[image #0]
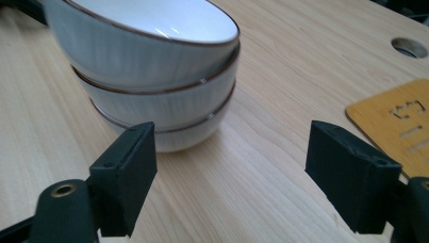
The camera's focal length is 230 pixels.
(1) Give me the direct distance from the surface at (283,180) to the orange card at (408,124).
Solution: 15.8 cm
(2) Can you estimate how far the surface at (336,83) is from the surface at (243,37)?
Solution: 13.7 cm
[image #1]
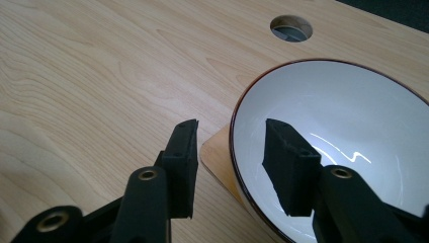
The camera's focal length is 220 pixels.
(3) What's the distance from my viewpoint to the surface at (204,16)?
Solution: 27.0 cm
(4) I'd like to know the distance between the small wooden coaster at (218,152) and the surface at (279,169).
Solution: 9.7 cm
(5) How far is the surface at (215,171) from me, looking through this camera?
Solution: 17.1 cm
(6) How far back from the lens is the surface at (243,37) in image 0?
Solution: 32.6 cm
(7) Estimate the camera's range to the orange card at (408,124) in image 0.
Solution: 24.5 cm
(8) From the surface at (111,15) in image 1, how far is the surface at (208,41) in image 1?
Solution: 12.9 cm
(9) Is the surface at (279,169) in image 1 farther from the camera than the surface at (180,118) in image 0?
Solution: No
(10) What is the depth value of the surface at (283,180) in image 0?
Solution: 20.4 cm
